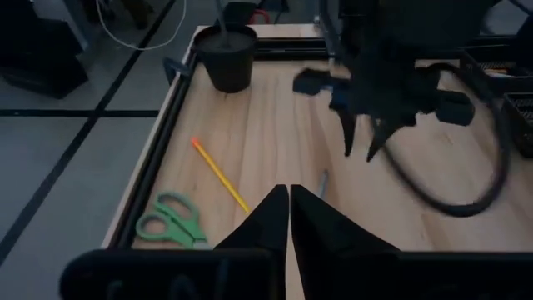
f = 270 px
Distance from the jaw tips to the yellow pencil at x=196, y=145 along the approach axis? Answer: Approximately 13.1 in.
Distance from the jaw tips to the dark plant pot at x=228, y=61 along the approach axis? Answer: Approximately 16.4 in.
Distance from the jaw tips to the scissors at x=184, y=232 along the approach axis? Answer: Approximately 7.7 in.
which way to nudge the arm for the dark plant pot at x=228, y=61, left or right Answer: Left.
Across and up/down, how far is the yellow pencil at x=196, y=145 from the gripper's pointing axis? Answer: 5.2 in left, 3.4 in down.
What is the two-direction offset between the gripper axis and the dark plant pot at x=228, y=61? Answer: 3.3 in left, 1.7 in up.
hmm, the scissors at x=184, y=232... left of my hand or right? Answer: Left.
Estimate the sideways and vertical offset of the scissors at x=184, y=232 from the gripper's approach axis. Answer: 4.7 in left, 6.4 in down.
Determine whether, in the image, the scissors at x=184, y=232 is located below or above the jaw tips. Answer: Below.
